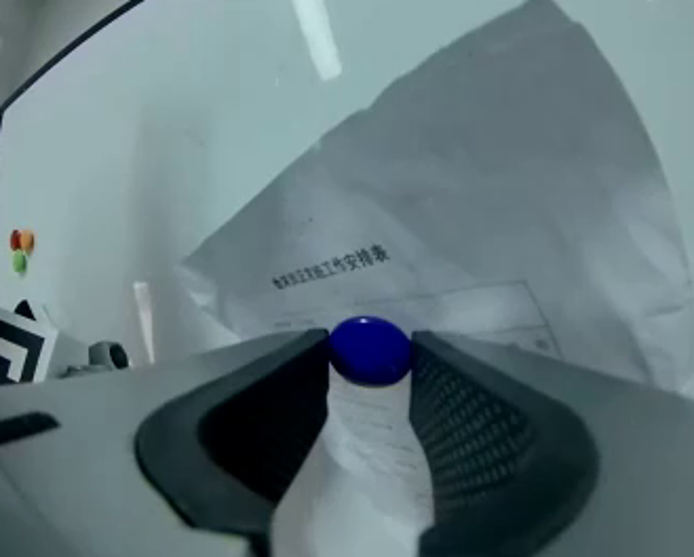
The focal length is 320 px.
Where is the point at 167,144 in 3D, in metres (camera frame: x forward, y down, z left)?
(0.274, -0.123, 0.181)

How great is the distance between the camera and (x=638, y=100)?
182mm

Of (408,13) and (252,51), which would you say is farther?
(252,51)

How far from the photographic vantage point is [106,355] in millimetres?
189

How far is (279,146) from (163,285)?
167 millimetres

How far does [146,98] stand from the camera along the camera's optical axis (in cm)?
27.9

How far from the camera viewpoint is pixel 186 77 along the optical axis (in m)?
0.267

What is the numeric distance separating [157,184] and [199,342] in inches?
6.08

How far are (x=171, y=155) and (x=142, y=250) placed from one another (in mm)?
97

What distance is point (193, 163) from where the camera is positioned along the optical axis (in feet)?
0.879

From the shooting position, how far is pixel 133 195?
0.936 ft

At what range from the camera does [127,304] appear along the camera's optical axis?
0.958 ft

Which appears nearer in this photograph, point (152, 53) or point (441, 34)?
point (441, 34)

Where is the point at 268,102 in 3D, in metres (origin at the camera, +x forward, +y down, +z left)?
(0.249, -0.153, 0.073)

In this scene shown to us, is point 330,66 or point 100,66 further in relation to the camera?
point 100,66

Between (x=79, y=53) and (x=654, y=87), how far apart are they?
0.714 m

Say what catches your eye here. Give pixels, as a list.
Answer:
- round blue magnet (370, 351)

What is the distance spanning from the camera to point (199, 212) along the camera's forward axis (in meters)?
0.269
